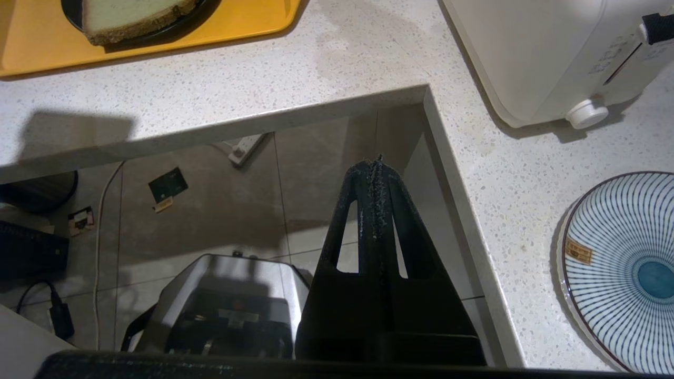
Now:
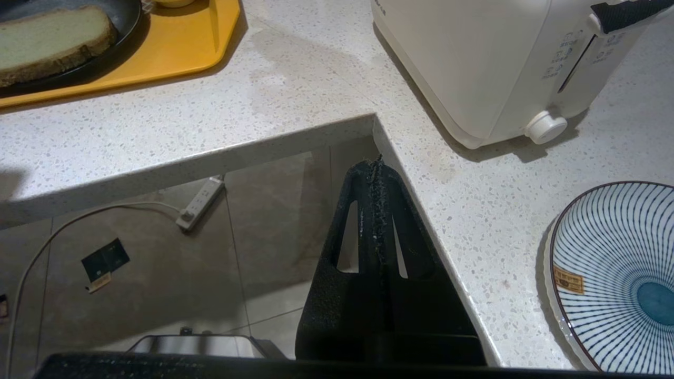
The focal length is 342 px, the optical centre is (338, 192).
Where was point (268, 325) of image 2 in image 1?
[307, 257]
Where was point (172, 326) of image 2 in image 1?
[225, 248]
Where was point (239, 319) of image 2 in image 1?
[281, 249]
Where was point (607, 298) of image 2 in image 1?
[610, 270]
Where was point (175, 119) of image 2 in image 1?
[251, 78]
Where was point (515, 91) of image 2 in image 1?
[559, 83]
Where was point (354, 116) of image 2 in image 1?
[408, 85]
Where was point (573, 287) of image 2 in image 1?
[581, 257]
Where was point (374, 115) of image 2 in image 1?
[427, 85]
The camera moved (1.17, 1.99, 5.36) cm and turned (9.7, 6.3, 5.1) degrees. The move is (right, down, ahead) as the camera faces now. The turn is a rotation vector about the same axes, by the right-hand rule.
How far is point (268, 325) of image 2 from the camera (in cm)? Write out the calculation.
Same point in image 1: (307, 257)
Lens distortion: small
Without the rotation = (307, 257) rotated by (-9.7, -6.3, -5.1) degrees = (275, 326)
Disparity in x = 275 - 268 = 7 px, too small to triangulate
Estimated depth: about 104.9 cm
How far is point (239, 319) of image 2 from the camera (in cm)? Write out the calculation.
Same point in image 1: (281, 249)
Lens distortion: small
Without the rotation = (281, 249) rotated by (-9.7, -6.3, -5.1) degrees = (246, 320)
Disparity in x = 246 - 239 = 7 px, too small to triangulate
Estimated depth: about 105.9 cm
